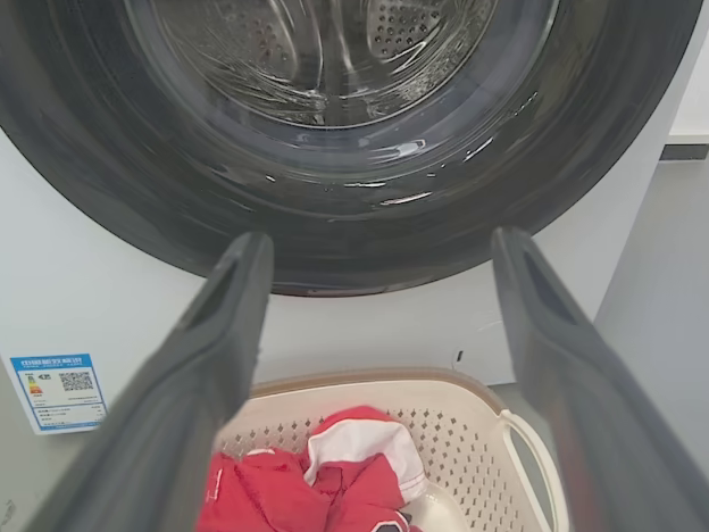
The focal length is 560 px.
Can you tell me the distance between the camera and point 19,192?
43.6 cm

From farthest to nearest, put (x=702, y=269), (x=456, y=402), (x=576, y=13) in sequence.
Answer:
(x=702, y=269)
(x=456, y=402)
(x=576, y=13)

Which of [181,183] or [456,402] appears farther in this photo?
[456,402]

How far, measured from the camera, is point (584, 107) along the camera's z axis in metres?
0.407

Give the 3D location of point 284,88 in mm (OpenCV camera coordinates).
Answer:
(-57, -146, 451)

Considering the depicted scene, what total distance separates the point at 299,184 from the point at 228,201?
56mm

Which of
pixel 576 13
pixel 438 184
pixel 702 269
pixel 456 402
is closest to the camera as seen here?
pixel 576 13

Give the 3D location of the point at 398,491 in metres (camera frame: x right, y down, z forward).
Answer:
(0.040, 0.203, 0.526)

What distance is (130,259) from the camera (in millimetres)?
487

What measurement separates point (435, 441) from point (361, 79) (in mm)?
359

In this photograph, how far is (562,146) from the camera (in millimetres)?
425

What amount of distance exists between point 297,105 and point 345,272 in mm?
145

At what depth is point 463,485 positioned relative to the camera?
0.570 m

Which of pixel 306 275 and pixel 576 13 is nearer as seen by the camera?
pixel 576 13

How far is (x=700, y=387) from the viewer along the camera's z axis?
2.404ft

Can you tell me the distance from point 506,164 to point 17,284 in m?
0.417

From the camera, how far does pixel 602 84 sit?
39.6cm

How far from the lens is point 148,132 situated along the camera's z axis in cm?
40.6

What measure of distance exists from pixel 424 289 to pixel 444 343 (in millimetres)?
93

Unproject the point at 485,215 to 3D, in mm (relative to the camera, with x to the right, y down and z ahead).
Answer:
(109, -42, 455)

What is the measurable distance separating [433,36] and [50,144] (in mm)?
294

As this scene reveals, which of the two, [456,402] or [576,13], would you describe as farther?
[456,402]

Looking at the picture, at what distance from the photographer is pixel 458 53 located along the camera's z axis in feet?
1.489
